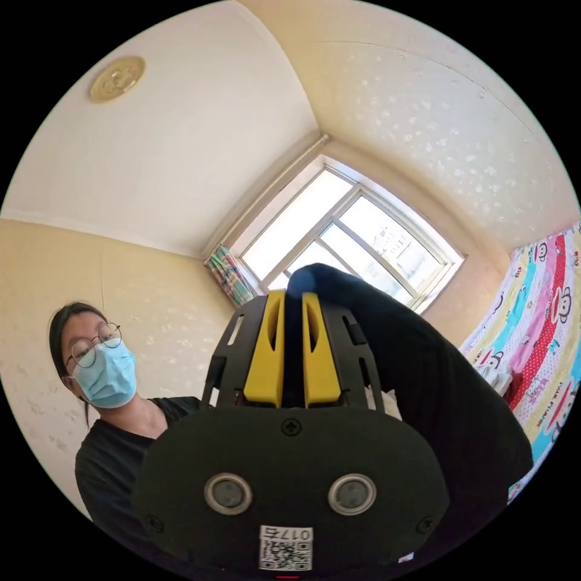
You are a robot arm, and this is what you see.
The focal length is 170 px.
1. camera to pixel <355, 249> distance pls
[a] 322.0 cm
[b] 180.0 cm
[b] 180.0 cm
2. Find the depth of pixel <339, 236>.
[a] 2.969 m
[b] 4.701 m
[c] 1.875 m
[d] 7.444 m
[c] 1.875 m
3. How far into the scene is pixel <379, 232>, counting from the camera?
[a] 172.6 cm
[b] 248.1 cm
[a] 172.6 cm
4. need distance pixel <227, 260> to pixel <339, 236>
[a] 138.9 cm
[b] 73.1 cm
[a] 138.9 cm
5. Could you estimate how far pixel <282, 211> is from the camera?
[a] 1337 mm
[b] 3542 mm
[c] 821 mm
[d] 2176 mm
[d] 2176 mm
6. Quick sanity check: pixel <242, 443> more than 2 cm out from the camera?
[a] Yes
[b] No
[a] Yes
